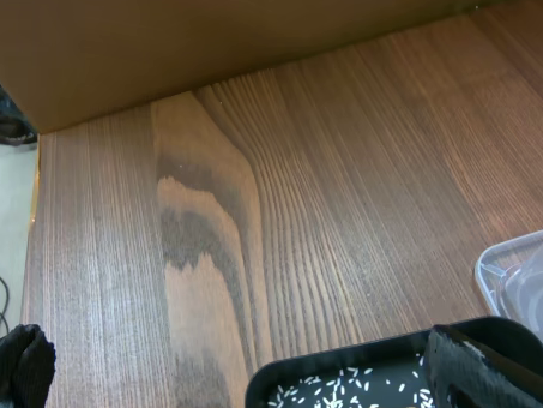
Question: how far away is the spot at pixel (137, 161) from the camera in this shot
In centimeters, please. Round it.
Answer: Around 41 centimeters.

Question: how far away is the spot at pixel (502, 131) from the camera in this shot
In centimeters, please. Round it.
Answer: Around 37 centimeters.

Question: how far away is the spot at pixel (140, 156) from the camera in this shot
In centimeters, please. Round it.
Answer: Around 41 centimeters.

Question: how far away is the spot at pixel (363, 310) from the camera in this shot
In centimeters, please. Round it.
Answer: Around 31 centimeters.

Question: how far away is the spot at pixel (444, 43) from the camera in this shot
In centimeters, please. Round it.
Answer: Around 43 centimeters.

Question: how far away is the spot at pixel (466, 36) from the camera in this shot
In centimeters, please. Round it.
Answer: Around 44 centimeters.

